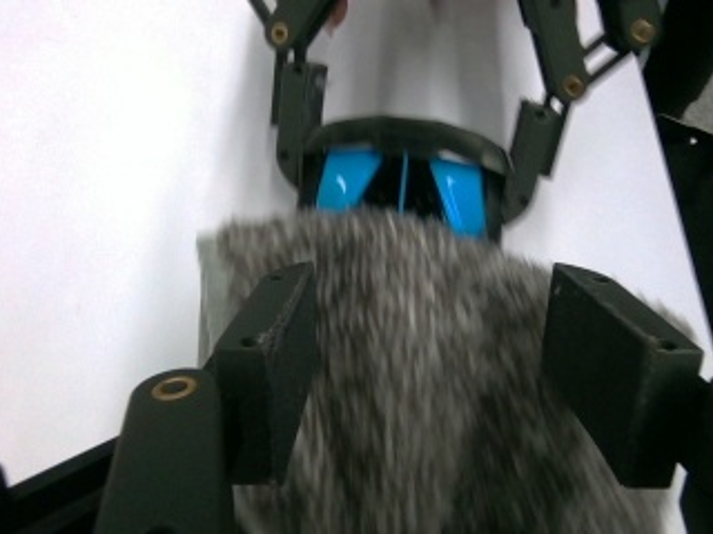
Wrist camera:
Prompt: Out of point [609, 392] and point [431, 245], which one is the farther away?
Response: point [431, 245]

Prompt: Report the depth value at point [636, 94]. Report lengths in cm.
Response: approximately 19.9 cm

Prompt: Give me the depth of point [170, 381]. Report lengths in cm.
Response: approximately 6.7 cm

Prompt: Along the viewing direction, how far away is point [500, 359], in cm?
Response: approximately 12.1 cm

Prompt: what depth is point [199, 107] at
Report lengths in cm.
Response: approximately 20.3 cm

Prompt: how far away is point [656, 392] from the camera in this shot
Report lengths in cm.
Response: approximately 6.7 cm

Prompt: Can you estimate how far point [170, 381] is from point [431, 245], in cm?
Response: approximately 8.4 cm

